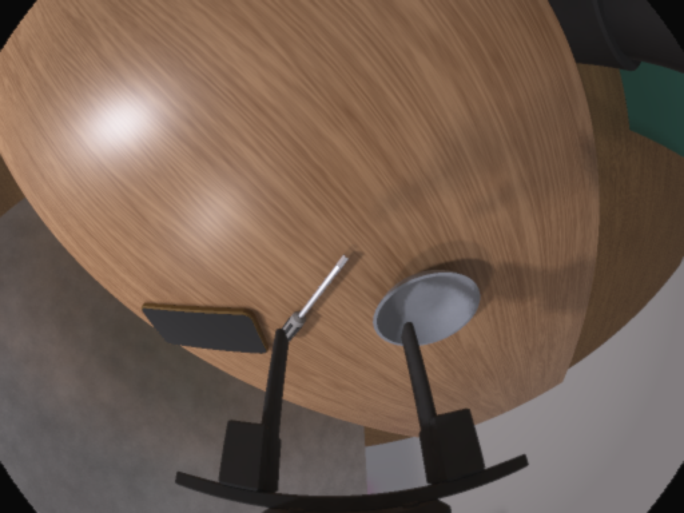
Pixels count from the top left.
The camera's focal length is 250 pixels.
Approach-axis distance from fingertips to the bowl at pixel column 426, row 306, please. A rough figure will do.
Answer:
3 inches
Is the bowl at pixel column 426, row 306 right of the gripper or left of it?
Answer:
Right
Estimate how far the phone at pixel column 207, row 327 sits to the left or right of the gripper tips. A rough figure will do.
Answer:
Left: 6 inches
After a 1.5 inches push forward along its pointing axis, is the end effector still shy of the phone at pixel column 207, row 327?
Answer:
Yes
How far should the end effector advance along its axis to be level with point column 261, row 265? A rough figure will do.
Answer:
3 inches
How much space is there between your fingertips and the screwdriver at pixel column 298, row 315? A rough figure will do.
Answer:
4 inches
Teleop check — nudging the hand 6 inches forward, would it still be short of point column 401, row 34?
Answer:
No
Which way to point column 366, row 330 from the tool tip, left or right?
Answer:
Right
